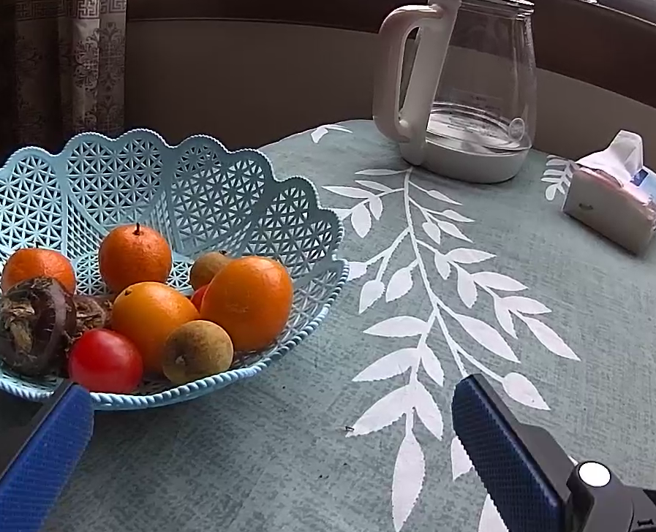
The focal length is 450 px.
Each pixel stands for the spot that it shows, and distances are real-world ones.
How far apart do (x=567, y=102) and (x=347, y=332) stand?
523 millimetres

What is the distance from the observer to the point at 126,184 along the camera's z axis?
0.905 feet

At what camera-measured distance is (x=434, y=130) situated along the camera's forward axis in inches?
16.80

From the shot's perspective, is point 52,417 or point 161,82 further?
point 161,82

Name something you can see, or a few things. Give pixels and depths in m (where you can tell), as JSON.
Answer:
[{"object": "glass kettle", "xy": [467, 78]}, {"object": "light blue lattice basket", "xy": [145, 173], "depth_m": 0.280}, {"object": "dark wrinkled fruit", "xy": [30, 327], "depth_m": 0.146}, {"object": "red tomato", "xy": [105, 361], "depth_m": 0.150}, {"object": "tissue pack", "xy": [617, 191], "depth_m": 0.344}]

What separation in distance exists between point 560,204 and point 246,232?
31.8cm

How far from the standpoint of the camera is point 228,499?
5.82 inches

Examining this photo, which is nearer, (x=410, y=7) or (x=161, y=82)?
(x=410, y=7)

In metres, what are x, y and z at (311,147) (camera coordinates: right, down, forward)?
(-0.015, -0.112, 0.417)

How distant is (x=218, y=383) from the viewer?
0.133 m

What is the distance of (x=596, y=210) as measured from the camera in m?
0.364

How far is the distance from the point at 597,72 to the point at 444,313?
49.3cm

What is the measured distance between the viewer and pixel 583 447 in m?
0.182

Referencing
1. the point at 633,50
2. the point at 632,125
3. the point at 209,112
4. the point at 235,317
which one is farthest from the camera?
the point at 209,112

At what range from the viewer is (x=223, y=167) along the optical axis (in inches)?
11.15

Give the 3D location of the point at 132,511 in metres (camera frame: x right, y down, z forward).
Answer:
(-0.068, 0.091, 0.135)

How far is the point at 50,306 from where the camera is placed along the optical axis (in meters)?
0.152

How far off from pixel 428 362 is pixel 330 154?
0.826ft
